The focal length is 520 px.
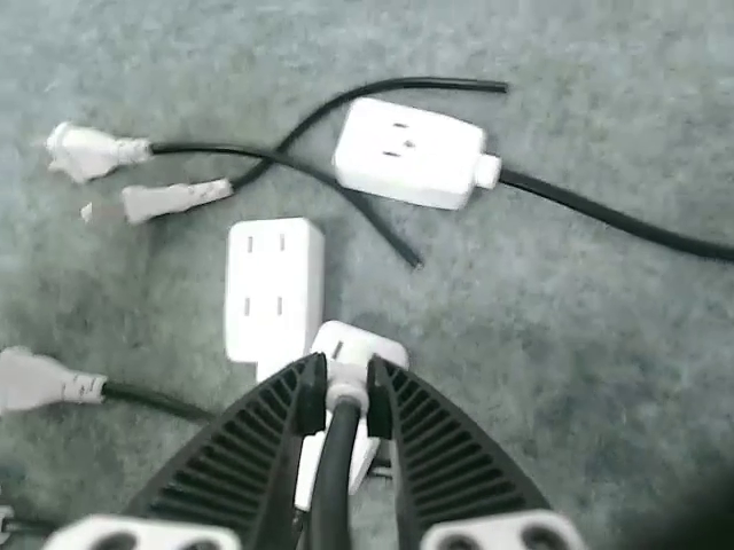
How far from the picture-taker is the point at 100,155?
0.212 m

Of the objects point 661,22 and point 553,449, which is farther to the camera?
point 661,22

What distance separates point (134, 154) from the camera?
0.210 meters

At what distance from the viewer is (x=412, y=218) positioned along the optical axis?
197 millimetres

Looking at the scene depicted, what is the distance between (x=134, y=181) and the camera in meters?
0.221

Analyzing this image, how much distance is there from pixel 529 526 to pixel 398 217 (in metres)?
0.137

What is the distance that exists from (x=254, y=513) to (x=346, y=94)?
0.175 m

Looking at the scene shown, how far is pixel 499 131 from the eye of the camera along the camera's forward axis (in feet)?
0.662

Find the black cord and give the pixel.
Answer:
[335, 456]

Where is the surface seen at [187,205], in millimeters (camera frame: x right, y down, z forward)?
(-75, -28, 204)

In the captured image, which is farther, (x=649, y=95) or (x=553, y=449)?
(x=649, y=95)

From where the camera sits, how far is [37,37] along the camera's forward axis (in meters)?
0.252

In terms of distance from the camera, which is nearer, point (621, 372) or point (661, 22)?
point (621, 372)

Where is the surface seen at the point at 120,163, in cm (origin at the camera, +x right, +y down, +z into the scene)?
(-10.8, -4.7, 21.9)

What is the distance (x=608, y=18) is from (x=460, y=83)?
65mm

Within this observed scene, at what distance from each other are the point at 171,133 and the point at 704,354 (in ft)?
0.726

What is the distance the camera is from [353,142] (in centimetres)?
18.5

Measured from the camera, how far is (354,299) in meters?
0.192
